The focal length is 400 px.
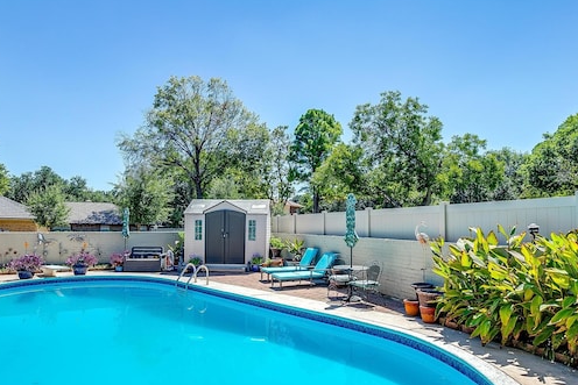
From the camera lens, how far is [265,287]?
11131 mm

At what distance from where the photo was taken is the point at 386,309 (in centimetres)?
838

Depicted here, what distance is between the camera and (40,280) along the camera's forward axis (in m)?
12.1

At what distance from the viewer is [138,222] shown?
76.0 feet

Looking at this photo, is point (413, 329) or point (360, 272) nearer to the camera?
point (413, 329)

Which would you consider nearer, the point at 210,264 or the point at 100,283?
the point at 100,283

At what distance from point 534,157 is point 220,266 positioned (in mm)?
20102

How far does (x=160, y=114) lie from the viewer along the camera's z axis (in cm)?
2526

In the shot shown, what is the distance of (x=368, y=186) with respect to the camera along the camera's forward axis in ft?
70.0

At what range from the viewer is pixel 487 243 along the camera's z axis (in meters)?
6.30

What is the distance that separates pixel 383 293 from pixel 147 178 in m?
17.9

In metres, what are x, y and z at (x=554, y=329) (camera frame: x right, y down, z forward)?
(3.33, 1.74, 5.19)

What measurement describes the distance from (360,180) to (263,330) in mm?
14296

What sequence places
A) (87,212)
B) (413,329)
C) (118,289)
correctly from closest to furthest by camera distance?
(413,329)
(118,289)
(87,212)

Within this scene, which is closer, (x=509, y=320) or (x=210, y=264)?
(x=509, y=320)

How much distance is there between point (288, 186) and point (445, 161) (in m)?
15.5

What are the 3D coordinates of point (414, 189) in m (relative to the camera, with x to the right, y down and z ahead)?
(6.37, -0.15, 20.99)

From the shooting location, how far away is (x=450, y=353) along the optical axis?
5521mm

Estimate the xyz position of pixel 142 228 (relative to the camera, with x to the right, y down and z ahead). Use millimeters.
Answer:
(-9304, 2294, 24696)

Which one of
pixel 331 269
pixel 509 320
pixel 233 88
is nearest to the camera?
pixel 509 320

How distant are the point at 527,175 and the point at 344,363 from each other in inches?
807

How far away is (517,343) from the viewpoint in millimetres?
5758

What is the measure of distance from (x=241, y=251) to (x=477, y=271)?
1029 cm
